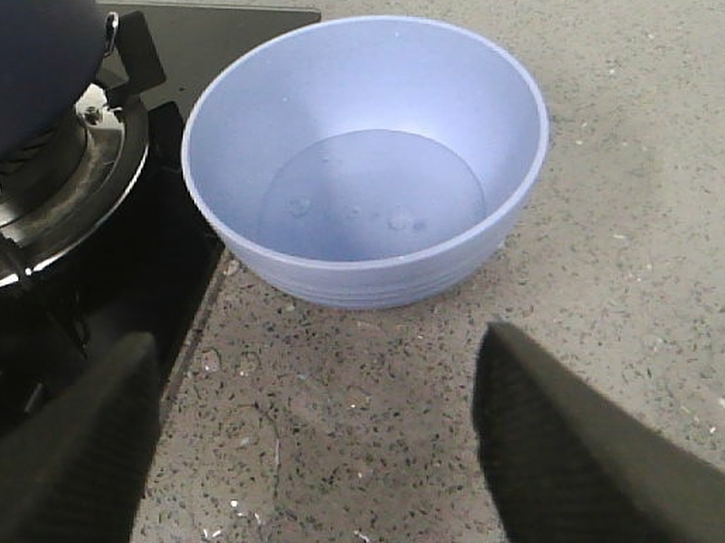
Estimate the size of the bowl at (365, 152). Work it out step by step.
Real size ≈ 13.8 cm
Edge pixels: (182, 161), (542, 161)
Apparent size = 542 - 182 = 360 px
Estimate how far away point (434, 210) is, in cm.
32.2
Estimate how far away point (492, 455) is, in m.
0.108
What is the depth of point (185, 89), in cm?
42.3
